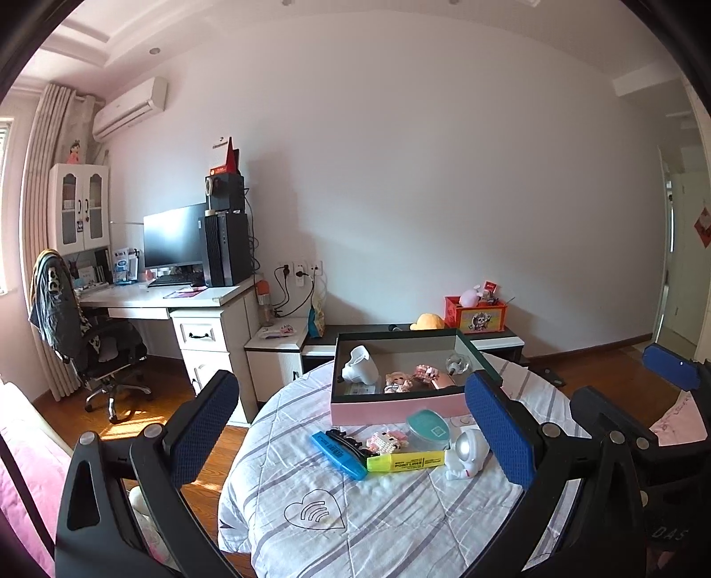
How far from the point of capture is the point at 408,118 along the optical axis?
1.32 m

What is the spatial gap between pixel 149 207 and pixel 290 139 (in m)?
1.12

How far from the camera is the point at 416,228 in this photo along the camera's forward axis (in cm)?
146.6

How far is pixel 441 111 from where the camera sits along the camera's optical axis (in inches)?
51.10

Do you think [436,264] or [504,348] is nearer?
[504,348]

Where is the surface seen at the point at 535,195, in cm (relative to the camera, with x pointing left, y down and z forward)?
(-118.8, -61.9, 137.2)

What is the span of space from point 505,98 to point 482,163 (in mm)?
572

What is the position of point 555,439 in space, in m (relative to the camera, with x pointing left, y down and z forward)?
(-0.060, 0.043, 0.054)

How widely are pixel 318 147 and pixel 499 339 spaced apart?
1443 mm

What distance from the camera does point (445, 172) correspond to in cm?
138.6

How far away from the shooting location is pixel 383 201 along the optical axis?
4.730 ft

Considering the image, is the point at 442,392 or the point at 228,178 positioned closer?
the point at 442,392

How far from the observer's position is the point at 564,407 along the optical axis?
33.0 centimetres

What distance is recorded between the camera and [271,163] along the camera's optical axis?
55.62 inches

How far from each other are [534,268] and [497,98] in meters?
1.15

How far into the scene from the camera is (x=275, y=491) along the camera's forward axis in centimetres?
25.2

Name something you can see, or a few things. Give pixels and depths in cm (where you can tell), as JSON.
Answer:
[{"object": "blue highlighter", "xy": [338, 454], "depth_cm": 30.6}, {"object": "white cup", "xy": [361, 365], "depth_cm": 41.1}, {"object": "office chair", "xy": [89, 351]}, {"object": "pink open box", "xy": [390, 407], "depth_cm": 37.2}, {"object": "desk", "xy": [132, 298], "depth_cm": 114.4}]

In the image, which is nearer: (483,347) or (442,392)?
(442,392)
